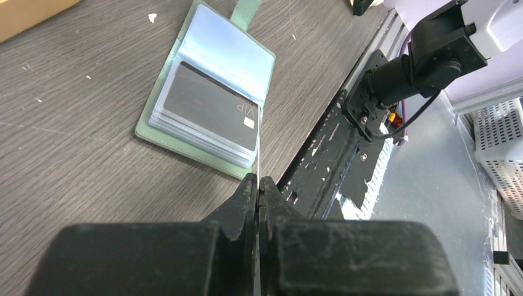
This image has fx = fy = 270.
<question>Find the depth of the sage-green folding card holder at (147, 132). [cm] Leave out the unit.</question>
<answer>19.7</answer>
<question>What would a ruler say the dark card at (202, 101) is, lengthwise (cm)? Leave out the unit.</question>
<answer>8.3</answer>
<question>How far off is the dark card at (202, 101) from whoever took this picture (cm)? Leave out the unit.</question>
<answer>22.2</answer>
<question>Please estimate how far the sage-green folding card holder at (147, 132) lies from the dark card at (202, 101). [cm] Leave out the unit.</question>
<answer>5.1</answer>
